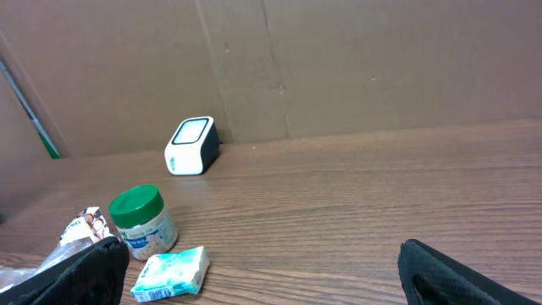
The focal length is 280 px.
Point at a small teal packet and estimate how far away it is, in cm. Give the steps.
Location: (172, 275)
Edge pixels: (136, 281), (206, 268)
Apparent size = √((206 − 136)² + (281 − 268)²) = 71 px
True size ≈ 7.8 cm
Depth = focal length × true size / apparent size = 280 × 7.8 / 71 = 30.8 cm
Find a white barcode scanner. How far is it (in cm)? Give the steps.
Location: (192, 148)
Edge pixels: (165, 149), (219, 143)
Apparent size = √((219 − 165)² + (149 − 143)²) = 54 px
True size ≈ 11.7 cm
Depth = focal length × true size / apparent size = 280 × 11.7 / 54 = 60.7 cm
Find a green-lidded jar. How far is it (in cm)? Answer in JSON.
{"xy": [140, 214], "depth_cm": 34.4}
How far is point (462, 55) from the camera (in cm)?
49.0
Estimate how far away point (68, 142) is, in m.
0.89
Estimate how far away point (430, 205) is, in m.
0.36
